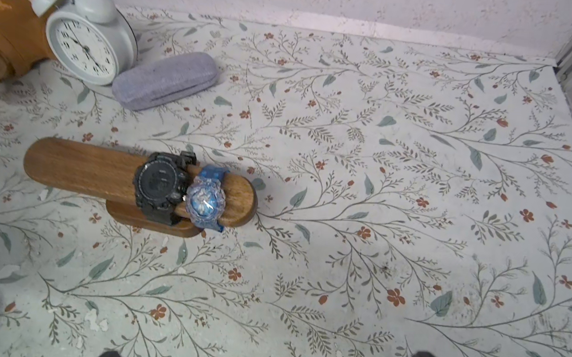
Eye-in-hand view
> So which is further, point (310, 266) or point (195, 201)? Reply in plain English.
Of point (310, 266) and point (195, 201), the one with the larger depth is point (310, 266).
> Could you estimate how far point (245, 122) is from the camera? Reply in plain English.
The distance from the camera to point (245, 122) comes out to 46.0 cm.
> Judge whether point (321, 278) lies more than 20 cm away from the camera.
yes
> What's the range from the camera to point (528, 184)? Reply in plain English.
Looking through the camera, point (528, 184) is about 42.1 cm away.
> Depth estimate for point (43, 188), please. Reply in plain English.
Looking through the camera, point (43, 188) is about 38.2 cm away.
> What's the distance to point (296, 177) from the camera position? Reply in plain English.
In this image, the depth of point (296, 177) is roughly 41.0 cm.
